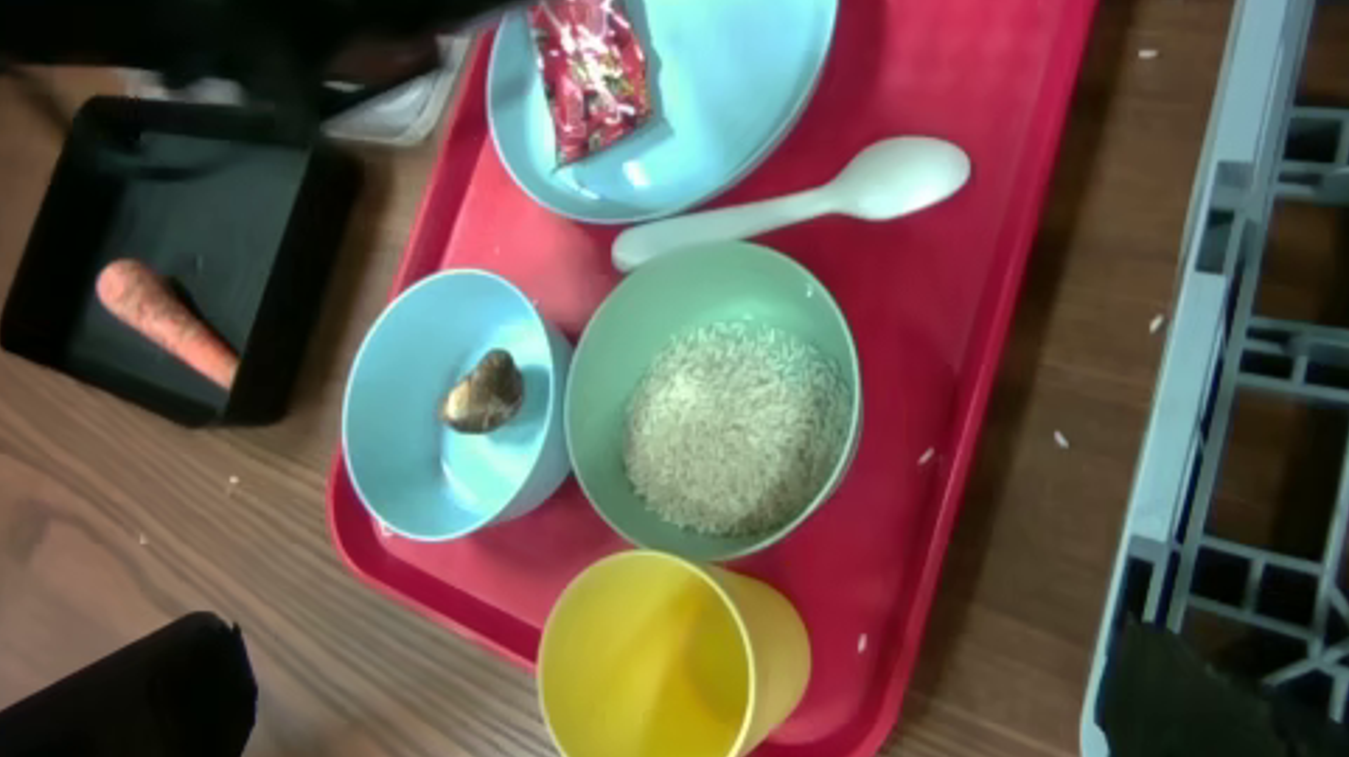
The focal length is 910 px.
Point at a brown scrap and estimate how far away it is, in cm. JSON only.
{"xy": [483, 396], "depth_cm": 39.8}
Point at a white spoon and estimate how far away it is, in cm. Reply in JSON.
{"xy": [806, 206], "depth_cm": 37.8}
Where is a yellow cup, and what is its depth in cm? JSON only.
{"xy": [677, 674], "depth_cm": 34.2}
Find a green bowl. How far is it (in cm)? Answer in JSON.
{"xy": [713, 399], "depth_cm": 36.8}
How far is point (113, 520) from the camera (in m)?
0.56
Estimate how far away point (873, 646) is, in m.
0.33
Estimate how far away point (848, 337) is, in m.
0.32
